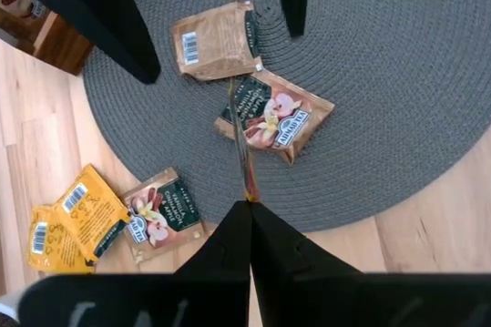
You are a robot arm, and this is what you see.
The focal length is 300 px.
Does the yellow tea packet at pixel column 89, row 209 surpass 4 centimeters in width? Yep
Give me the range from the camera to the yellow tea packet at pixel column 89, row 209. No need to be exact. Approximately 28 centimeters
